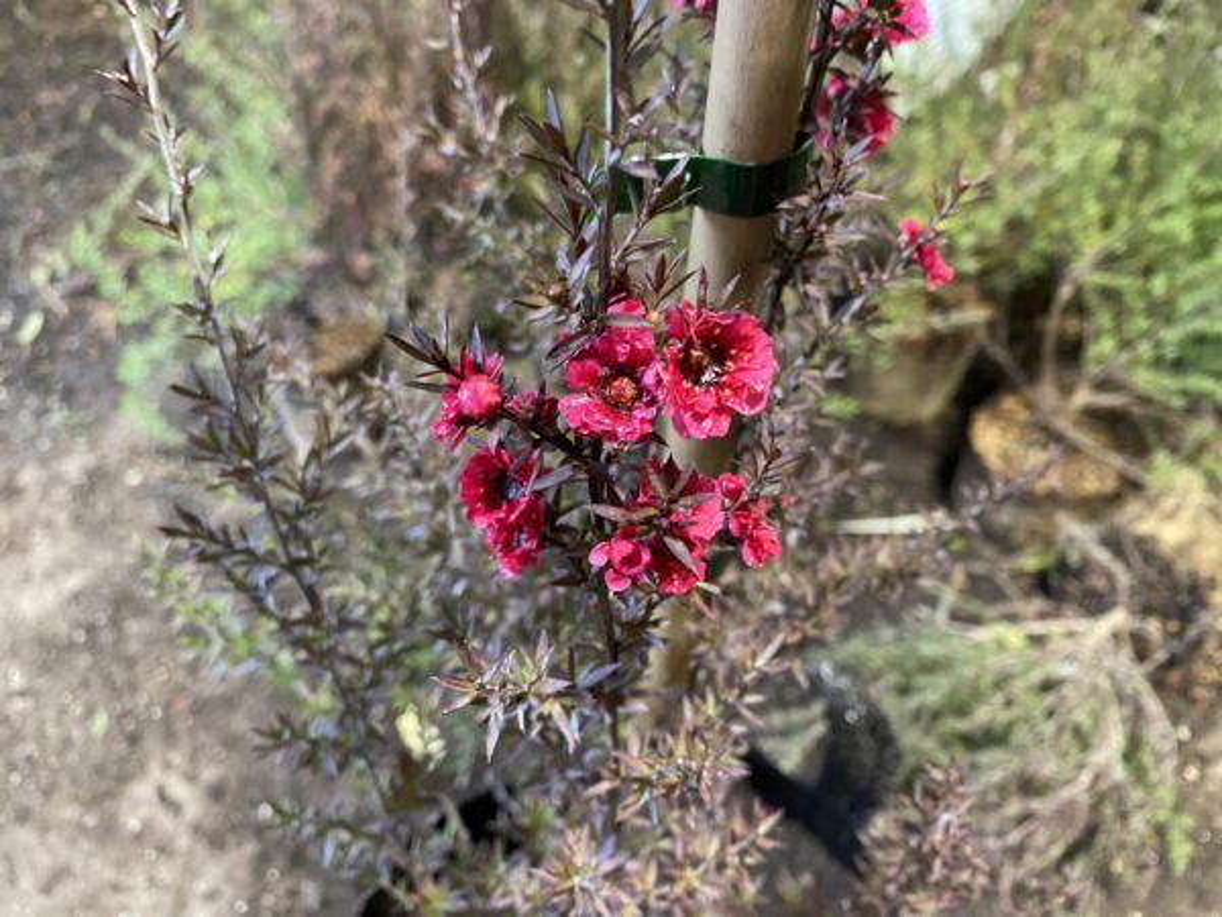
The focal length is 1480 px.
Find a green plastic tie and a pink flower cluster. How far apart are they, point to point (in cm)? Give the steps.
Green plastic tie: pixel (724, 182), depth ≈ 25.8 cm
Pink flower cluster: pixel (620, 433), depth ≈ 22.2 cm
Offset in the image plane ≈ 4.8 cm
Depth offset = 25.8 − 22.2 = 3.6 cm
Straight-line distance = √(offset in the image plane² + depth offset²) = √(4.8² + 3.6²) = 6.0 cm
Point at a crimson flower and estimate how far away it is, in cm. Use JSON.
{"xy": [614, 382], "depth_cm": 22.9}
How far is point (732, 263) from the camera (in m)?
0.271
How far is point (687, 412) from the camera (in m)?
0.226
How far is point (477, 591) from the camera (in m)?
0.363
